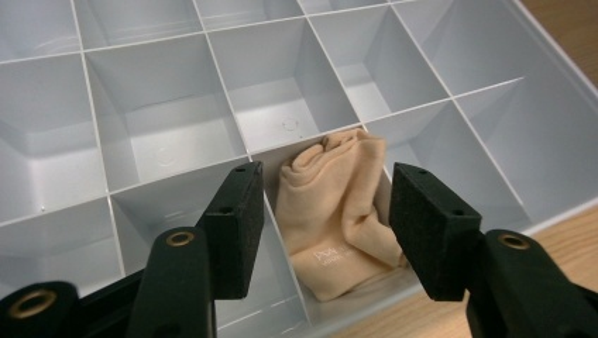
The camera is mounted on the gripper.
Give a pixel on a folded beige cloth, and its distance along the optical axis in cm.
(339, 211), 16.1 cm
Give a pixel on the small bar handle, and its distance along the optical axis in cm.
I'd need a view that shows the small bar handle, and this one doesn't.
Where in the image do you see a white divided tray, and how far from the camera (in cm)?
(161, 141), 19.6 cm
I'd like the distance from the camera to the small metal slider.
I don't see the small metal slider anywhere in the frame.
